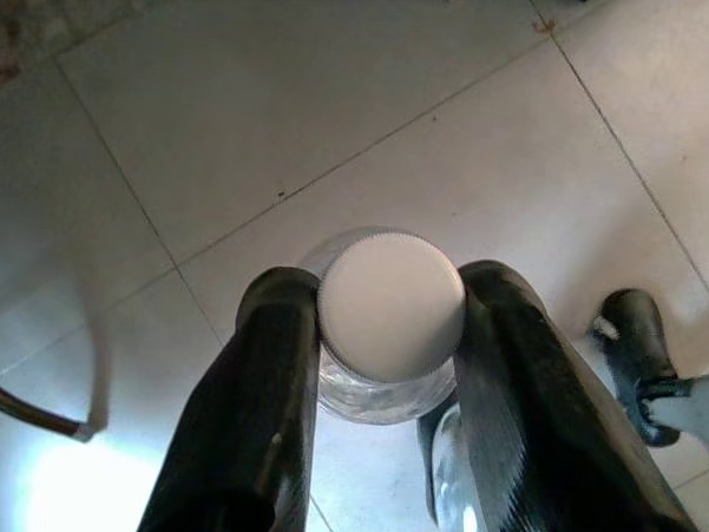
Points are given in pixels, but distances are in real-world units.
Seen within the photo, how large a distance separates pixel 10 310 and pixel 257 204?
0.378 m

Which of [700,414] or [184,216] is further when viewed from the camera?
[184,216]

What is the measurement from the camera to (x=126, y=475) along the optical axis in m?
0.660

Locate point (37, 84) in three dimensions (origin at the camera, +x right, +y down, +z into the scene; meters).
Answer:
(-0.440, -0.252, 0.654)

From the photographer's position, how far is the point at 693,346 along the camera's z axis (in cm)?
61.4

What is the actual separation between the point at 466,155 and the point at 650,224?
0.250 meters

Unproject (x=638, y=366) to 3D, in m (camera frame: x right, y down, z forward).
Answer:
(0.328, 0.116, 0.553)

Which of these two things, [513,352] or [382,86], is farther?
[382,86]

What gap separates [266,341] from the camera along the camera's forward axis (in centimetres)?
7.1

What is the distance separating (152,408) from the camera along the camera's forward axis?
2.141 ft

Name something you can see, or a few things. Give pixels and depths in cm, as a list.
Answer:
- white ribbed cap (391, 309): 8.7 cm

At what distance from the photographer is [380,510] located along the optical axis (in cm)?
63.4

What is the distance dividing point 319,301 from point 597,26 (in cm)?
69.4

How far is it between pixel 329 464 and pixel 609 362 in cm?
38.4

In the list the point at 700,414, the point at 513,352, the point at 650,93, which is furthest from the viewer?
the point at 650,93

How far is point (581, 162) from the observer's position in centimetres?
61.5

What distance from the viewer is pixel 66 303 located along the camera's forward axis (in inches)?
25.77

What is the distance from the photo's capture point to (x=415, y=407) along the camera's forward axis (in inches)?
4.73
